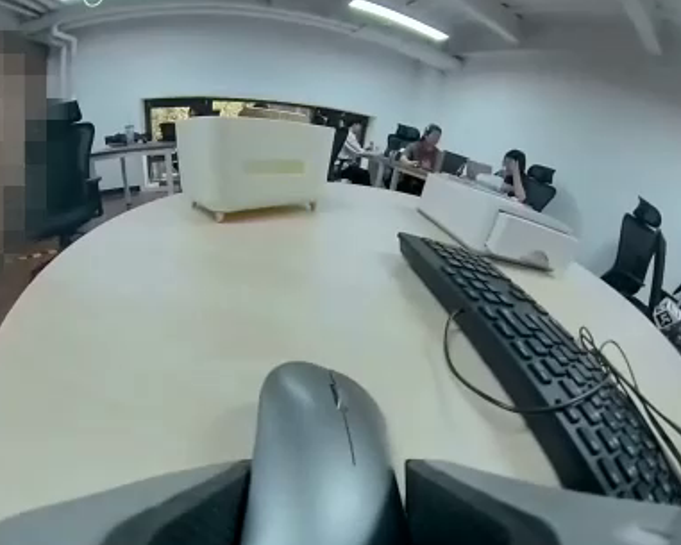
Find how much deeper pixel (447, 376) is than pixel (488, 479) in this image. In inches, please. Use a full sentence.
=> With pixel (488, 479) set to zero depth, pixel (447, 376) sits at 3.9 inches.
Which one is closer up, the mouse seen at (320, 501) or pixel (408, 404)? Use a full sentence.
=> Comparing the mouse seen at (320, 501) and pixel (408, 404), the smaller distance from the camera belongs to the mouse seen at (320, 501).
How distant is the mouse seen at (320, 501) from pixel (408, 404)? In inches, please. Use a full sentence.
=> Taking depth into account, pixel (408, 404) and the mouse seen at (320, 501) are 3.3 inches apart.
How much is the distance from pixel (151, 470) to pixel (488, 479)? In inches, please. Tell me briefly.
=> As the crow flies, pixel (151, 470) to pixel (488, 479) is 4.8 inches.
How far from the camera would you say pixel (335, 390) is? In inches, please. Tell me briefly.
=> From the lens, pixel (335, 390) is about 3.7 inches away.
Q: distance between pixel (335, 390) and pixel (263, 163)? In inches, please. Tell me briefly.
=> The distance from pixel (335, 390) to pixel (263, 163) is 12.8 inches.
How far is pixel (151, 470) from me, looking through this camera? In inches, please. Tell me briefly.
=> Pixel (151, 470) appears at a camera distance of 2.9 inches.
